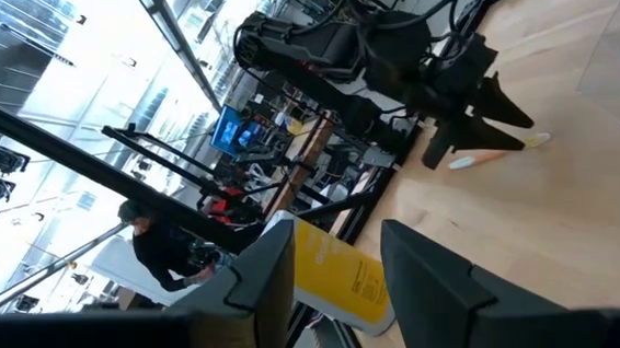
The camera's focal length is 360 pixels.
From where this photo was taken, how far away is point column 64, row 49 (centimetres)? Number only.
263.5
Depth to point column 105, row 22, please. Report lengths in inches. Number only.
137.9
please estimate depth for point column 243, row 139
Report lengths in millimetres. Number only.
3445
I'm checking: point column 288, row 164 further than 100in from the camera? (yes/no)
no
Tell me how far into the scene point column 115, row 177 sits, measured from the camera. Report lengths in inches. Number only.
27.2
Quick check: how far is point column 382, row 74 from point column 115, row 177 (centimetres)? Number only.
55.1
